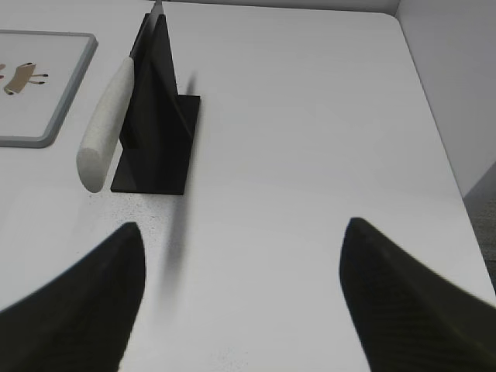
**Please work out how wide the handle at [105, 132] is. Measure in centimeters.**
roughly 2.1 cm

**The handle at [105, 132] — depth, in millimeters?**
roughly 269 mm

